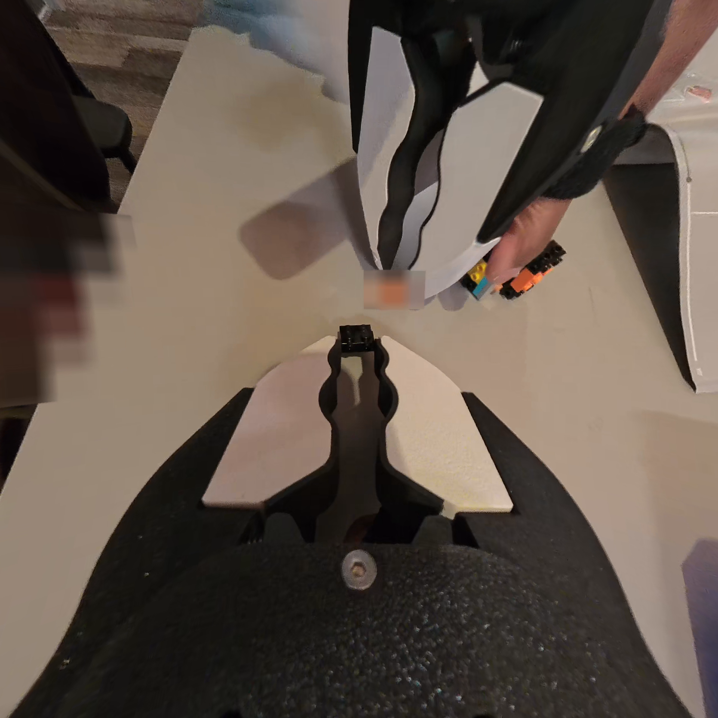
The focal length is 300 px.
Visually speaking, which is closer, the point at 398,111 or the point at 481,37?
the point at 481,37

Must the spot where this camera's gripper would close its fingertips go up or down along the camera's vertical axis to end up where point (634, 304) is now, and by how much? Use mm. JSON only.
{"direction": "up", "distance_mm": 25}

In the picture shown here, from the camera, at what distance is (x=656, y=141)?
201 millimetres

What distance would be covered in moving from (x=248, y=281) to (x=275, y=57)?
0.206 metres

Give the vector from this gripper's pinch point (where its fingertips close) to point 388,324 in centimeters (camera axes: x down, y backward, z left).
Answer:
(-1.2, -2.7, -1.7)

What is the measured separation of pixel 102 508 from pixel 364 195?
18.7cm

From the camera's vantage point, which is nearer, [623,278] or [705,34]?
[705,34]

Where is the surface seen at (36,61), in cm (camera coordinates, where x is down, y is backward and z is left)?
(-18.0, -18.3, 19.5)

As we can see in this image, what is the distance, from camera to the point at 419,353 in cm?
16.7

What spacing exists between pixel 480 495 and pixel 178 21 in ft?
8.187

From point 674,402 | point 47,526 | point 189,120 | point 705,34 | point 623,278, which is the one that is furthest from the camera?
point 189,120

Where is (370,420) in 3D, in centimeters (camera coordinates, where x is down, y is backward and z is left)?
(3.1, -15.4, -0.6)

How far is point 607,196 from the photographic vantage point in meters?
0.209

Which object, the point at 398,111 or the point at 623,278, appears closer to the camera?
the point at 398,111

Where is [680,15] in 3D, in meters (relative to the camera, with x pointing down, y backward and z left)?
(-0.086, -0.076, -0.081)

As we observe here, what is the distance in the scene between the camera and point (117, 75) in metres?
1.394

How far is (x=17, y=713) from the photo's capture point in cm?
3.9

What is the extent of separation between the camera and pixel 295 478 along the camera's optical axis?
68 mm

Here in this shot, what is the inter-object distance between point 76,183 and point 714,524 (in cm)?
42.6

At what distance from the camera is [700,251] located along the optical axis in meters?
0.169

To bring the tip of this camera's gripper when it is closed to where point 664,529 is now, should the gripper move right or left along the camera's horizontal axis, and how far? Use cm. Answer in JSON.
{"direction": "right", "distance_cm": 14.6}

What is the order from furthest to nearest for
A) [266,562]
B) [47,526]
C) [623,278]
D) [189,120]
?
[189,120]
[623,278]
[47,526]
[266,562]

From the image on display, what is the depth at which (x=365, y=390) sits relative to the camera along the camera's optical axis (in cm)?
15.9

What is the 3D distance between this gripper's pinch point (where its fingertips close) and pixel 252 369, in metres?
0.060

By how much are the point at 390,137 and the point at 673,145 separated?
17.6 centimetres

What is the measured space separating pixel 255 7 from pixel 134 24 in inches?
84.73

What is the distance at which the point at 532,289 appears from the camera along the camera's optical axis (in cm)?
18.3
